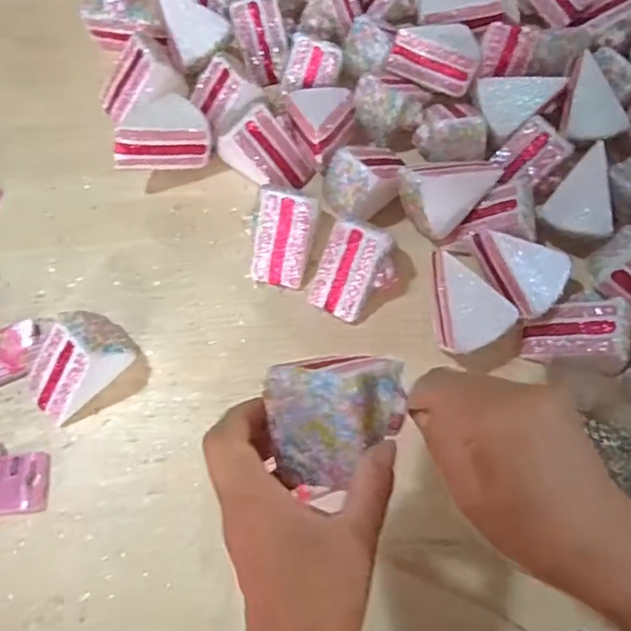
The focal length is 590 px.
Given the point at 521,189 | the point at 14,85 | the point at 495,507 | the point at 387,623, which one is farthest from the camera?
the point at 14,85

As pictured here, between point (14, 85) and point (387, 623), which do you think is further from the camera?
point (14, 85)

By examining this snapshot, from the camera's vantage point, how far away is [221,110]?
0.606m

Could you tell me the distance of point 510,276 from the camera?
20.03 inches

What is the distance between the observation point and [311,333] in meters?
0.564

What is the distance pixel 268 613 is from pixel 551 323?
366 mm

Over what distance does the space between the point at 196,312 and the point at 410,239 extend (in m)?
0.227

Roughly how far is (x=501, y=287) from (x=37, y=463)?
1.416 ft

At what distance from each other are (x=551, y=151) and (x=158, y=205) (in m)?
0.400

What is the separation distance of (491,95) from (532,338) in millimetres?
249

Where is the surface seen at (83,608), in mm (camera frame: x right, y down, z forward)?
(-182, 230, 502)

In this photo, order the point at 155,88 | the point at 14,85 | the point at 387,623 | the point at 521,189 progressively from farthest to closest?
the point at 14,85 > the point at 155,88 > the point at 521,189 > the point at 387,623

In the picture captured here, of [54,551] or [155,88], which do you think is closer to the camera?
[54,551]

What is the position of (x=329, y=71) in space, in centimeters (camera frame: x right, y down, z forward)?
(1.6, -26.0, 61.1)

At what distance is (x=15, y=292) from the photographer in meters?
0.593

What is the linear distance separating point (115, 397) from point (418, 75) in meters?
0.446

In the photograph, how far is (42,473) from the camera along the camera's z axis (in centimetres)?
53.1

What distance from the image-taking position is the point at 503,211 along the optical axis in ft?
1.726

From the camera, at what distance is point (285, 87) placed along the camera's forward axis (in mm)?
624

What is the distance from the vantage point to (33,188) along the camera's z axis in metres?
0.629

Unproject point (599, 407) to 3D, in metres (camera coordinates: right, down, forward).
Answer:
(0.258, 0.083, 0.531)

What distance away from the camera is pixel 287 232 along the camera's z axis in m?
0.549

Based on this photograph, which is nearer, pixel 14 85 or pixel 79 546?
pixel 79 546
